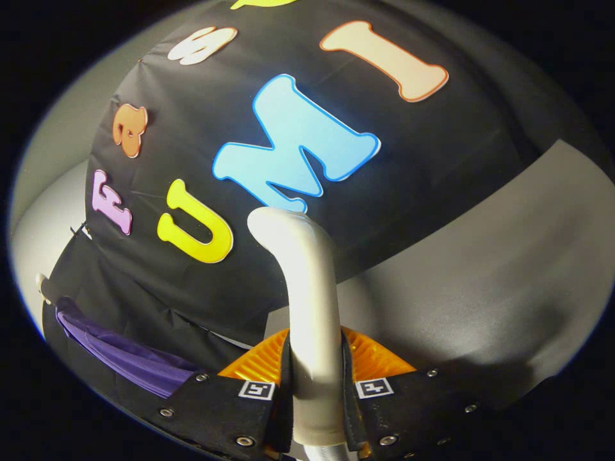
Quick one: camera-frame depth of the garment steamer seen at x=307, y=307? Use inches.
about 4.4 in

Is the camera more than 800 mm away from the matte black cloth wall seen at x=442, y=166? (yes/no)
no

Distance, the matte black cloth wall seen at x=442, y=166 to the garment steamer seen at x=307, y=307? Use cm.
about 46.0 cm

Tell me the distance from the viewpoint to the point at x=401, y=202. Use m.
about 0.463 m

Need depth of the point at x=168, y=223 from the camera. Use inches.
about 25.6 in

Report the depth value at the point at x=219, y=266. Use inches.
about 29.0 in

